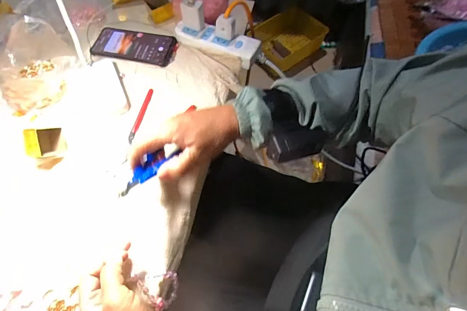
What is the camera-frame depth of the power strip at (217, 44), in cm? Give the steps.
Edge pixels: (178, 23), (258, 56)
Actual span across the line of sight ~ 16.5 cm
Span in pixels = sqrt((258 - 178)**2 + (56 - 23)**2) = 87 px
Focal length ~ 290 px
Depth = focal length * actual span / span in pixels = 290 * 16.5 / 87 = 55.0 cm
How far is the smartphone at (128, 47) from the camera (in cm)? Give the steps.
Edge pixels: (96, 39), (175, 52)
Actual span across the line of sight ~ 15.9 cm
Span in pixels = sqrt((175 - 96)**2 + (52 - 39)**2) = 80 px
Depth = focal length * actual span / span in pixels = 290 * 15.9 / 80 = 57.6 cm
